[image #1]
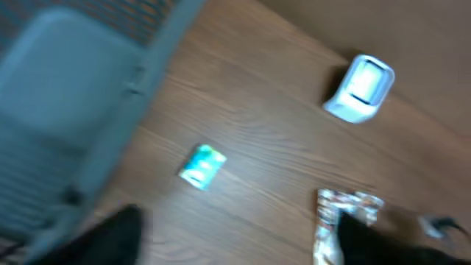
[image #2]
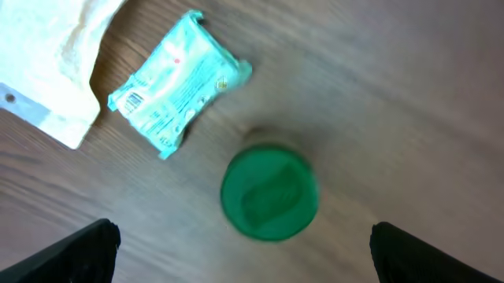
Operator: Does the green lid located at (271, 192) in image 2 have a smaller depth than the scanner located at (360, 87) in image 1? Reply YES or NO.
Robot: YES
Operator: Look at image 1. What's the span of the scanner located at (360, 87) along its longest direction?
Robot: 14.2 cm
